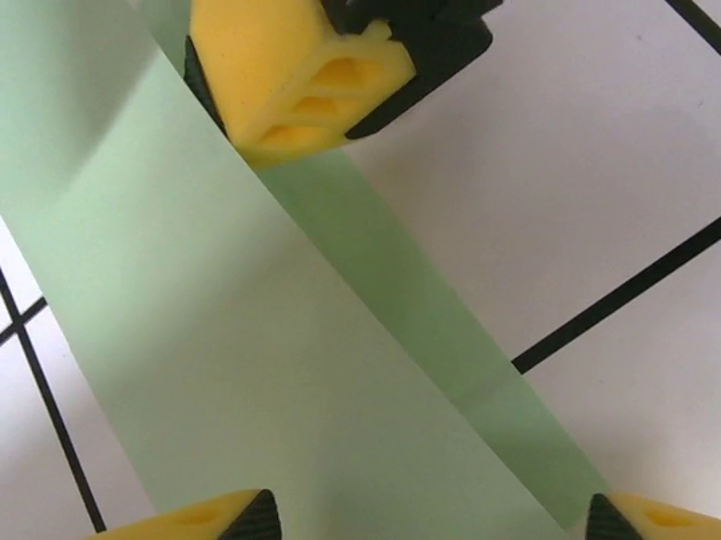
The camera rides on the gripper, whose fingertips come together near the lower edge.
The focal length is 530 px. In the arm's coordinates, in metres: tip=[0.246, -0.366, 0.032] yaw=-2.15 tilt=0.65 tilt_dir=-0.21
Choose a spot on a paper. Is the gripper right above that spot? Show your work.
Paper: at (105, 116)
Going straight down, the gripper lands at: (460, 494)
Offset right in the image: about -0.102 m
Offset up in the image: about 0.101 m
Image right, in the arm's axes = (cos(yaw), sin(yaw)) = (cos(-2.15), sin(-2.15)) = (-0.547, -0.837)
Image up, in the arm's axes = (-sin(yaw), cos(yaw)) = (0.837, -0.547)
Move = offset right * image right + offset up * image up = -0.102 * (-0.547, -0.837) + 0.101 * (0.837, -0.547) = (0.140, 0.030) m
Target = tip + move = (0.246, -0.366) + (0.140, 0.030) = (0.386, -0.336) m
Length of the move = sqrt(0.140^2 + 0.030^2) = 0.143 m
Lined up (within 0.02 m)? 0.143 >= 0.02, so no
